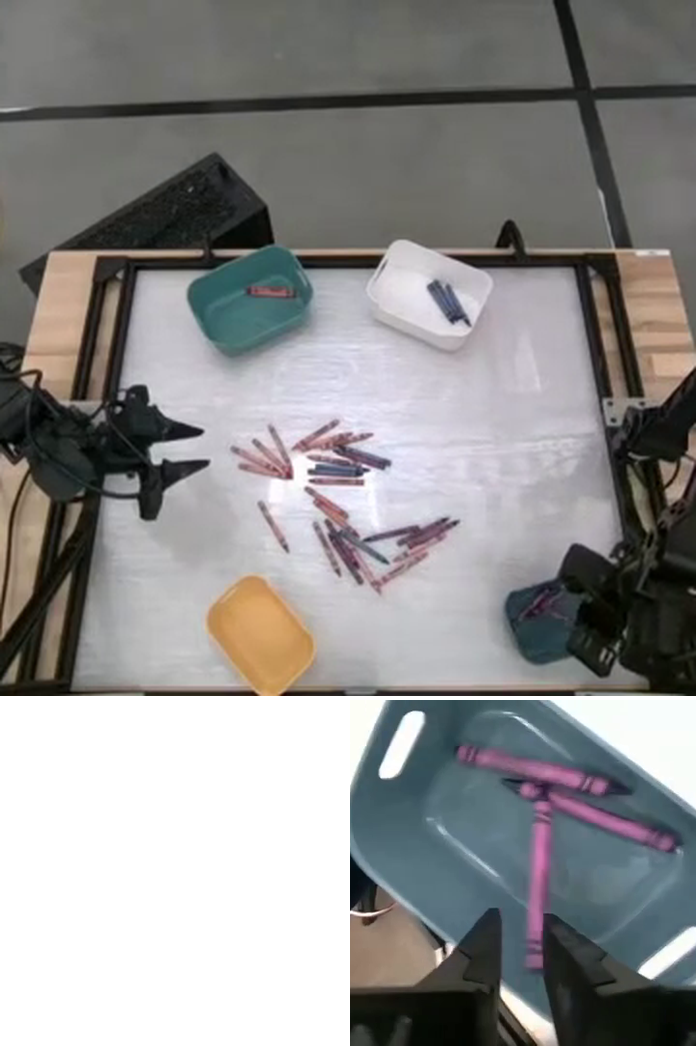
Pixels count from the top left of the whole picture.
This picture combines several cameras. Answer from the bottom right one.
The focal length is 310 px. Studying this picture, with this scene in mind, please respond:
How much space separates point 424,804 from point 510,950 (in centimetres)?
9.7

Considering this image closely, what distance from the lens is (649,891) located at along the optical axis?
6.33 inches

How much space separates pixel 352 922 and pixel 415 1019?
107.6 centimetres

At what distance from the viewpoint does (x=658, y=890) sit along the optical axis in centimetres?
15.9

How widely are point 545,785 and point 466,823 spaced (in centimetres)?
4.8

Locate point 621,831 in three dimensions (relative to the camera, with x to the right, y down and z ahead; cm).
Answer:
(4.6, -1.9, 15.3)

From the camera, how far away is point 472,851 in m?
0.175

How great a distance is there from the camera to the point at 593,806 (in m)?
0.157

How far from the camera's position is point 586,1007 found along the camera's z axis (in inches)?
2.59

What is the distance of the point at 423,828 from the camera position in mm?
173

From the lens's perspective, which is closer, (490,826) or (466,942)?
(466,942)

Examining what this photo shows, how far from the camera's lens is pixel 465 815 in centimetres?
17.5

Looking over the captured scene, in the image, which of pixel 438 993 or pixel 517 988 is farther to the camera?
pixel 517 988

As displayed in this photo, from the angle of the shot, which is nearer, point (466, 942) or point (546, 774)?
point (466, 942)

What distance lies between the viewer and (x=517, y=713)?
0.515ft

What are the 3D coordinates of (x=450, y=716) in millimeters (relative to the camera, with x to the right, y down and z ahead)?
(-35, -76, 149)

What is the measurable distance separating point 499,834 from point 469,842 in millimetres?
18
